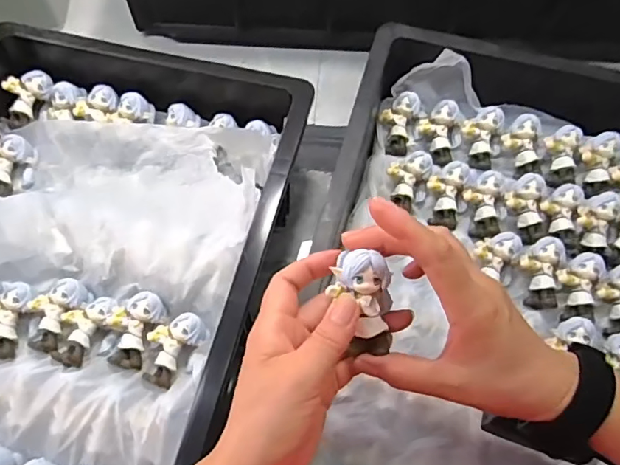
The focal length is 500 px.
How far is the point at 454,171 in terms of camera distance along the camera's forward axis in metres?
0.48

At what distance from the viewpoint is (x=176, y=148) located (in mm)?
484

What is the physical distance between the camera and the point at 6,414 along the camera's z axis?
14.25 inches

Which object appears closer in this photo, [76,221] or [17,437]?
[17,437]

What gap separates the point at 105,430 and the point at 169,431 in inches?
1.93

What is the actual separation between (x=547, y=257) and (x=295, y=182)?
0.25 meters

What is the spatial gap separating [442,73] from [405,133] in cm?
6.8

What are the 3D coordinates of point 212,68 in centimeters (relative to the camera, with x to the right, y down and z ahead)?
(-9.0, -14.6, 49.6)

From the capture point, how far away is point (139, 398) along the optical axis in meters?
0.37

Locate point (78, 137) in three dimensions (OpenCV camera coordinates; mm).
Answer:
(-215, -83, 487)

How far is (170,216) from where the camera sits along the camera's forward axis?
44.6cm

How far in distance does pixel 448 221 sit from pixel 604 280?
0.460 feet

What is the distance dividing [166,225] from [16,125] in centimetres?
19.0

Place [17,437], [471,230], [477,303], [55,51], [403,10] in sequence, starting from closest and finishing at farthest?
[477,303]
[17,437]
[471,230]
[55,51]
[403,10]

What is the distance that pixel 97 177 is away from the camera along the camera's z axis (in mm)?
494

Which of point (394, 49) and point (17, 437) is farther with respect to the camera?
point (394, 49)

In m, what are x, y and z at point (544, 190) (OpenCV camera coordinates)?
(0.214, -0.034, 0.470)

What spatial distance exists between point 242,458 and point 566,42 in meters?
0.58

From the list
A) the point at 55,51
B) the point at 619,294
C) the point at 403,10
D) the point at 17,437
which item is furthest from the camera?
the point at 403,10

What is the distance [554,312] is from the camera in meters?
0.42

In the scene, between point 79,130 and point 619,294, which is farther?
point 79,130

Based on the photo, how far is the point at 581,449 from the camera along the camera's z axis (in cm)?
27.0

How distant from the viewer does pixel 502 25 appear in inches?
22.90
